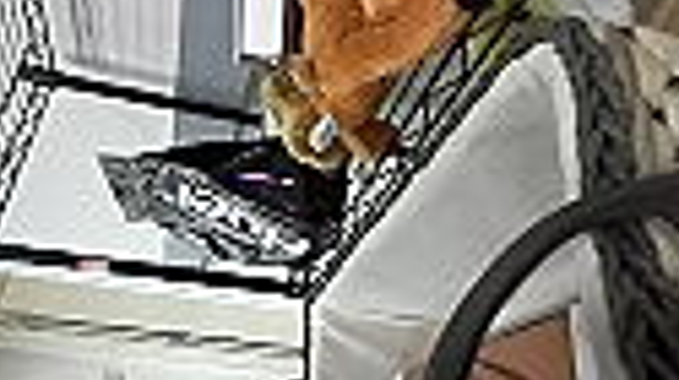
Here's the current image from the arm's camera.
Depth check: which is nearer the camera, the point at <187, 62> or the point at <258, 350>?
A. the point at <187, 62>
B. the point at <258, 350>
A
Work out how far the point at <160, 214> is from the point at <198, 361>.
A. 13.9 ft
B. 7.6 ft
B
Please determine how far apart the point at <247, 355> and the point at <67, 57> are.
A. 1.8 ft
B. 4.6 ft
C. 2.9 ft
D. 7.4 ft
D
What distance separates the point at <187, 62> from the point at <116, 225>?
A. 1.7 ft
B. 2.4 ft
B
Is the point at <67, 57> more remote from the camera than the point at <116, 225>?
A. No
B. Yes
A
